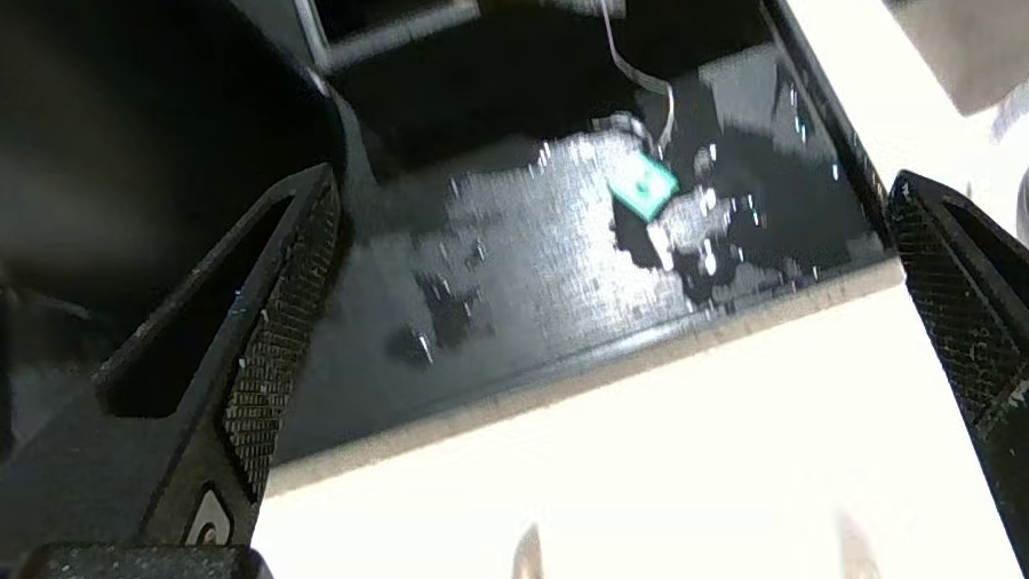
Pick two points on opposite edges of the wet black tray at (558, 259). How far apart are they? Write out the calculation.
Real size ≈ 10.4 cm
Edge pixels: (513, 109), (591, 365)
Apparent size = √((591 - 513)² + (365 - 109)²) = 268 px
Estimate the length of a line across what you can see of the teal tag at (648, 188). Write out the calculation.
Real size ≈ 2.3 cm
Edge pixels: (618, 165), (666, 202)
Apparent size = √((666 - 618)² + (202 - 165)²) = 61 px
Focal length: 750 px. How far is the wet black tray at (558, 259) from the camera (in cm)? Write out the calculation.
Distance from the camera = focal length · real size / apparent size = 750 · 10.4 / 268 = 29.1 cm
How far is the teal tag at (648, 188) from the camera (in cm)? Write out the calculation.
Distance from the camera = focal length · real size / apparent size = 750 · 2.3 / 61 = 28.3 cm
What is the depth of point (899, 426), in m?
0.249
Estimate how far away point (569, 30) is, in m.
0.265
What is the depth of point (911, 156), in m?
0.272
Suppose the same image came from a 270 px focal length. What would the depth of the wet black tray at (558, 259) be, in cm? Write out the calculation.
Distance from the camera = focal length · real size / apparent size = 270 · 10.4 / 268 = 10.5 cm
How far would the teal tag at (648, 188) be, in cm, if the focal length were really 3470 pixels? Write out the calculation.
Distance from the camera = focal length · real size / apparent size = 3470 · 2.3 / 61 = 130.8 cm
